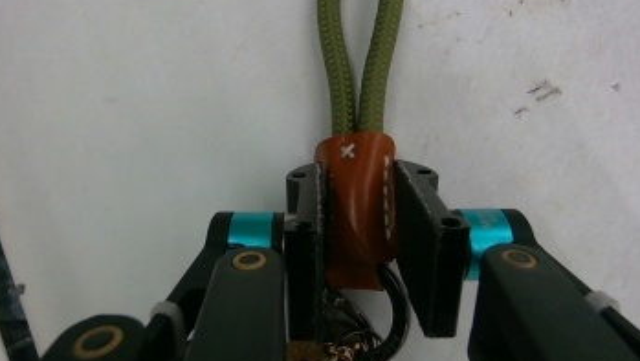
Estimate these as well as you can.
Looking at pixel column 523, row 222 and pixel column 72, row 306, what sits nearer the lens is pixel column 523, row 222.
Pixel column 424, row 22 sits 12.4 centimeters from the camera.
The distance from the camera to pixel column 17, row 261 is 11.6 centimeters.
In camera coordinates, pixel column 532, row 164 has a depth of 11.4 centimeters.
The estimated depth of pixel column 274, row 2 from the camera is 12.7 centimeters.
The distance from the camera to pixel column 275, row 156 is 11.8 centimeters.
